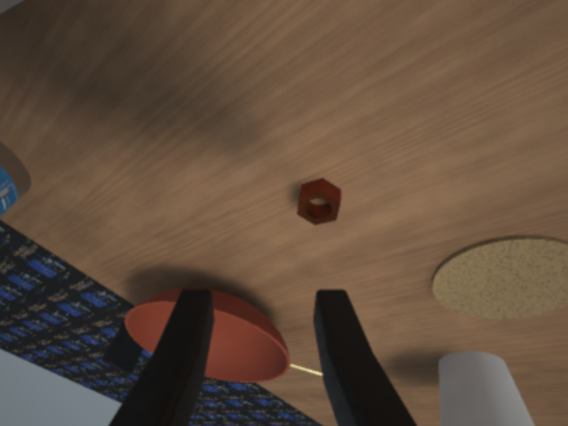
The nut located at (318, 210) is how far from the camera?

21.9 cm

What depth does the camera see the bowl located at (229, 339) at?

37.8 cm

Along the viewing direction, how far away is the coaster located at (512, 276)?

23.6 cm

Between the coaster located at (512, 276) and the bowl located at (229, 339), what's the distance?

28.6 cm

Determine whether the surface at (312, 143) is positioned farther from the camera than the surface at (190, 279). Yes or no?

No

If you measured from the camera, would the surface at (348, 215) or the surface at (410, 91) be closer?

The surface at (410, 91)

